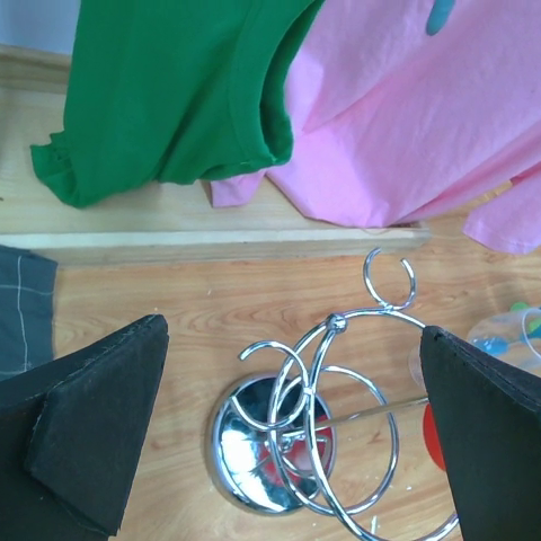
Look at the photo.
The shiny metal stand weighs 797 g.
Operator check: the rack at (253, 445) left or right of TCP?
left

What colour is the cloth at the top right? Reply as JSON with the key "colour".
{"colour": "pink"}

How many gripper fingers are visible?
Two fingers

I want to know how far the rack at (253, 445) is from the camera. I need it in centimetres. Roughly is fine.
45 centimetres

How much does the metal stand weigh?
The metal stand weighs 797 g.

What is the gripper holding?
The gripper's fingers are open and it doesn't appear to be holding anything.

